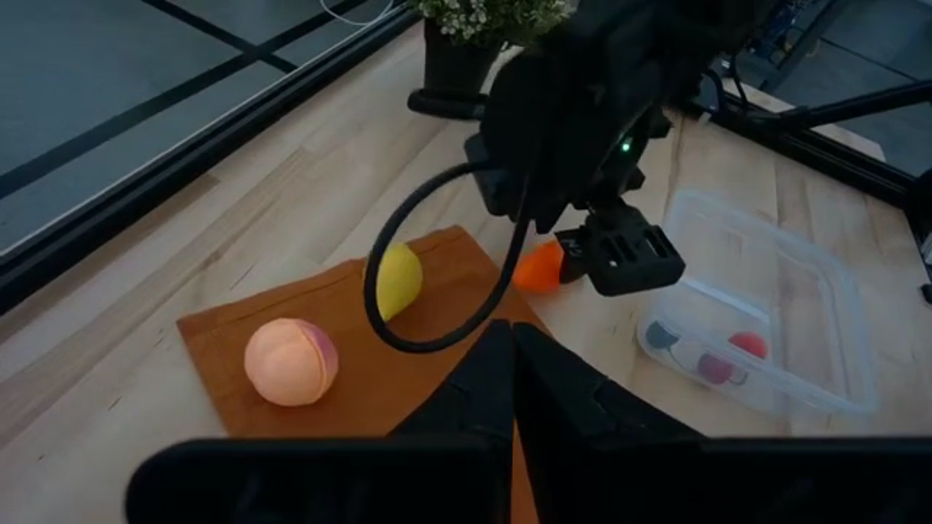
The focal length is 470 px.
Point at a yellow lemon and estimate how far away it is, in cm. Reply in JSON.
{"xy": [399, 281], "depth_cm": 33.0}
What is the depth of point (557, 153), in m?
0.213
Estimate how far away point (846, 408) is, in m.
0.319
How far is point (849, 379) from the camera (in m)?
0.351
